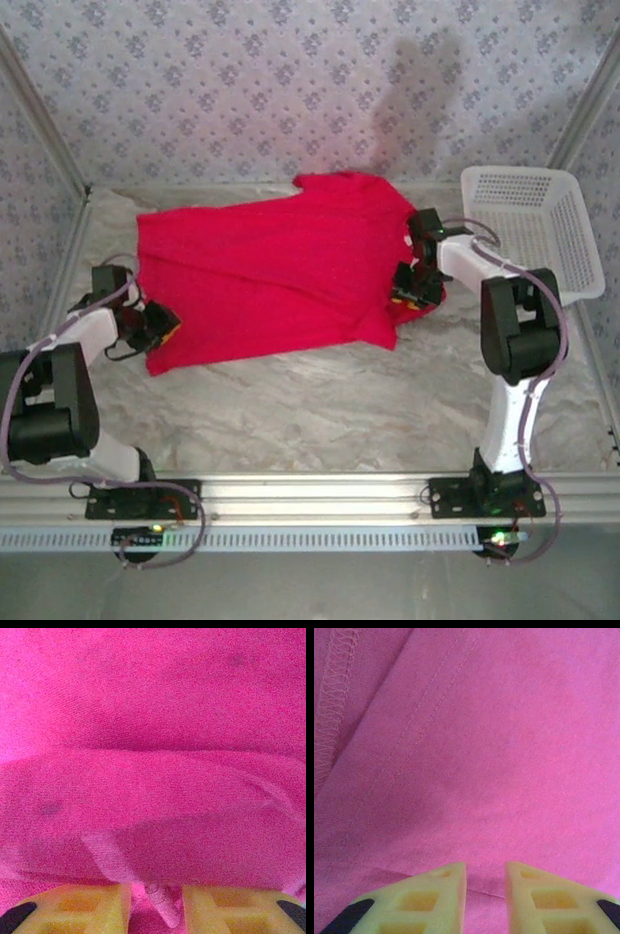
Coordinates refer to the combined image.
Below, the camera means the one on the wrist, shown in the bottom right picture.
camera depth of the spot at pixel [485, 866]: 134 mm
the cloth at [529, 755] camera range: 128 mm
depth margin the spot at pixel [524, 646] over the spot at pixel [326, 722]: 26 mm
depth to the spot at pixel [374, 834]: 102 mm
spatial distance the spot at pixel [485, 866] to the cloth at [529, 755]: 64 mm
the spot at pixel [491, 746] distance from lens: 116 mm
